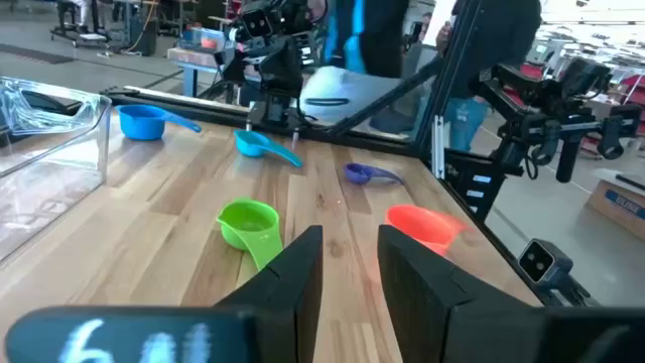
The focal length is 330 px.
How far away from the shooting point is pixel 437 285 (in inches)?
2.63

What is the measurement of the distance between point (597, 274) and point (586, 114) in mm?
2097

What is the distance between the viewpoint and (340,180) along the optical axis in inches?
23.47

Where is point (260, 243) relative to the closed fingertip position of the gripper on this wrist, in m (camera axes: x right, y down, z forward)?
(-0.076, 0.041, 0.226)

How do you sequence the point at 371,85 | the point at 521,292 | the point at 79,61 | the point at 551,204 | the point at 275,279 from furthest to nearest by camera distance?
1. the point at 79,61
2. the point at 551,204
3. the point at 371,85
4. the point at 521,292
5. the point at 275,279

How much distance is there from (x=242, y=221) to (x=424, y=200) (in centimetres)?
34.3

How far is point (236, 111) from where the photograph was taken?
78.8 centimetres

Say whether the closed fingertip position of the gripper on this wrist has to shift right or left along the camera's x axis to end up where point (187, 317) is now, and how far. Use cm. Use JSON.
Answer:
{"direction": "left", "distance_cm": 2.5}

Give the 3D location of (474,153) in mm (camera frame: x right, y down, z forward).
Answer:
(397, -82, 864)

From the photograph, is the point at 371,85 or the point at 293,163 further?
the point at 371,85

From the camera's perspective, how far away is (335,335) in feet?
0.95

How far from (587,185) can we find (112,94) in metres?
4.51

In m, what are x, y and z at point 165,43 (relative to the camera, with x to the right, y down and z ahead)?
(-2.127, -1.882, 4.333)

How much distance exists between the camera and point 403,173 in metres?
0.69

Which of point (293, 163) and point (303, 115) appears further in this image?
point (303, 115)

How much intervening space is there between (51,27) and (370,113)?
20.472 ft

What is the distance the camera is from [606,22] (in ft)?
10.22

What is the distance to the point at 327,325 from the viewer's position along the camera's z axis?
11.79 inches

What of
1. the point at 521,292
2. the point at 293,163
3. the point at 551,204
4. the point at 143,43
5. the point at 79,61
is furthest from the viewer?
the point at 143,43

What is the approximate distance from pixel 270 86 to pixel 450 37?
0.40 m

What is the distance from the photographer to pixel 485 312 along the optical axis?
0.05m

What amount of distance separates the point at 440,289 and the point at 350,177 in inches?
21.11

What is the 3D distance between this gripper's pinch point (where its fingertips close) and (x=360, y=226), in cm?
36.2

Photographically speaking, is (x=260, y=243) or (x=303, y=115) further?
(x=303, y=115)

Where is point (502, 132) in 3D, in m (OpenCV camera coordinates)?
(0.449, -0.131, 0.820)

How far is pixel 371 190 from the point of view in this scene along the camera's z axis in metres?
0.59

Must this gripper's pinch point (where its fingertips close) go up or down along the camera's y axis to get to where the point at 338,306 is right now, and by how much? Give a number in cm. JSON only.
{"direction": "down", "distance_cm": 10.2}
